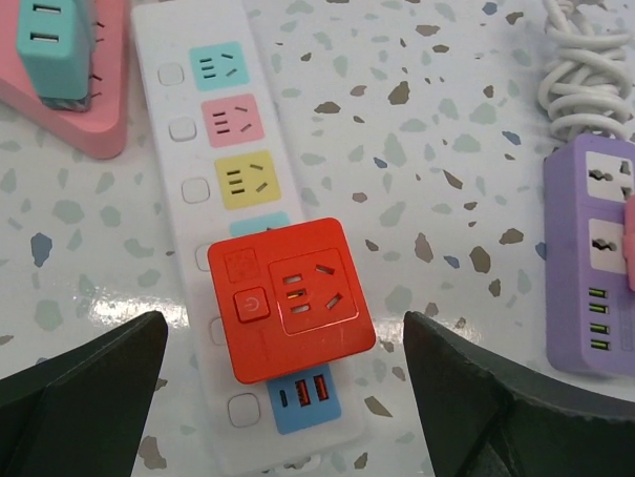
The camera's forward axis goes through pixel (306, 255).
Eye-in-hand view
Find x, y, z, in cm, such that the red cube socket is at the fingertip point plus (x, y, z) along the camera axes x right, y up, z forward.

(0.1, 1.0, 1.8)

